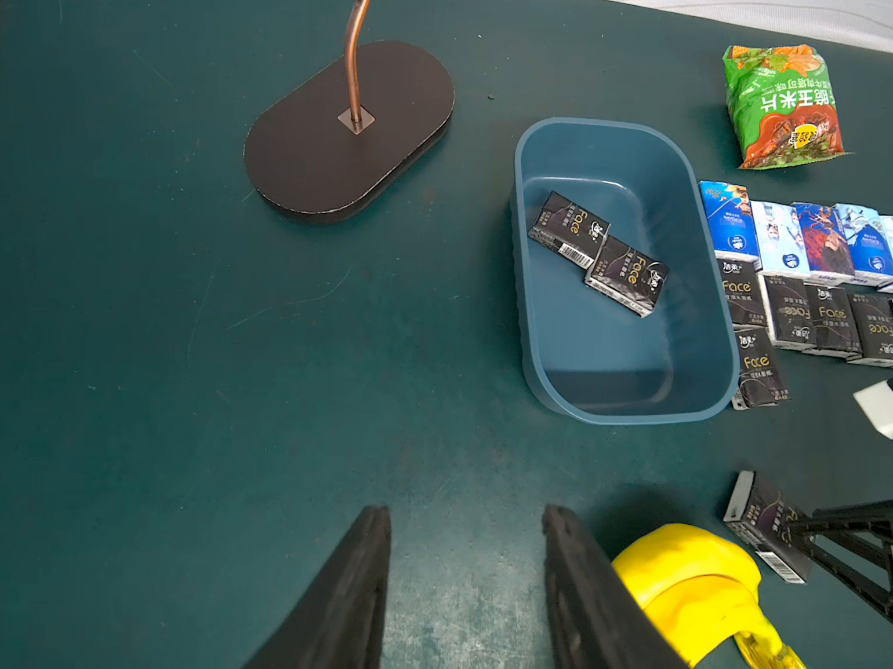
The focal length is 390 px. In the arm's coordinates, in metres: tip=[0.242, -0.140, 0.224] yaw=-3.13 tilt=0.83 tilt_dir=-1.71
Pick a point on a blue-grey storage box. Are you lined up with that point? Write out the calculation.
Blue-grey storage box: pixel (615, 368)
Going straight down, the gripper lands at: (425, 485)
Offset right in the picture ≈ 0.161 m
Offset up in the picture ≈ 0.086 m
Picture right, in the arm's axes = (cos(yaw), sin(yaw)) = (cos(-3.13), sin(-3.13)) = (-1.000, -0.012)
Picture up, in the arm's axes = (-sin(yaw), cos(yaw)) = (0.012, -1.000)
Move = offset right × picture right + offset up × picture up = 0.161 × (-1.000, -0.012) + 0.086 × (0.012, -1.000) = (-0.160, -0.088) m
New position = tip + move = (0.242, -0.140) + (-0.160, -0.088) = (0.082, -0.228) m
Distance to move = √((-0.160)² + (-0.088)²) = 0.183 m
Lined up (within 0.02 m)? 0.183 ≥ 0.02, so no
